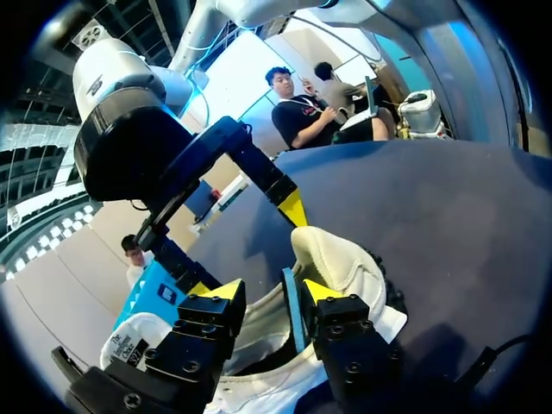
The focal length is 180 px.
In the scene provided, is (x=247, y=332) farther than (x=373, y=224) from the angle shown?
No

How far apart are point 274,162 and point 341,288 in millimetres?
873

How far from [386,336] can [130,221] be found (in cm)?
283.8

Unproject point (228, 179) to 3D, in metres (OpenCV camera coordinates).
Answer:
(-0.575, -0.386, 2.185)

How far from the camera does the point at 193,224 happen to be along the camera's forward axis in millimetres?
1716

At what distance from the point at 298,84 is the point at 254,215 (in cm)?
132.0

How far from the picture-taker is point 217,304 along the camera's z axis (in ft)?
0.262

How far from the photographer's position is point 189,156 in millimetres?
117

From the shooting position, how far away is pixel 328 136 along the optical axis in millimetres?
1168

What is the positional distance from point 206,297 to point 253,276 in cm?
26.0

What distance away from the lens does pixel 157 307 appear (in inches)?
12.50

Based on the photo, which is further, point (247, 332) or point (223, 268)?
point (223, 268)

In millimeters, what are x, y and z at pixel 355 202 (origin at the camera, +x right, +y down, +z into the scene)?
(135, -15, 282)

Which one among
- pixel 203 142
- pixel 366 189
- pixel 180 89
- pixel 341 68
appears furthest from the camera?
pixel 341 68

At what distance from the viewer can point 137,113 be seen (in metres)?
0.062

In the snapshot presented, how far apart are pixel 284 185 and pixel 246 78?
188.9 centimetres

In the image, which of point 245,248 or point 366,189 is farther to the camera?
point 245,248

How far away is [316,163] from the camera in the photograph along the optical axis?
1.710ft

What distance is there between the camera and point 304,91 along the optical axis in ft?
4.207

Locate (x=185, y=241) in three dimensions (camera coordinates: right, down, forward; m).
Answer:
(-1.132, 0.379, 2.090)

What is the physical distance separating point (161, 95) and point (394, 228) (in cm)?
30.9

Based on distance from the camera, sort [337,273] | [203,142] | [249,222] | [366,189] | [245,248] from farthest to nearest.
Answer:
[249,222]
[245,248]
[366,189]
[203,142]
[337,273]

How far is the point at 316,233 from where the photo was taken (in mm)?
102
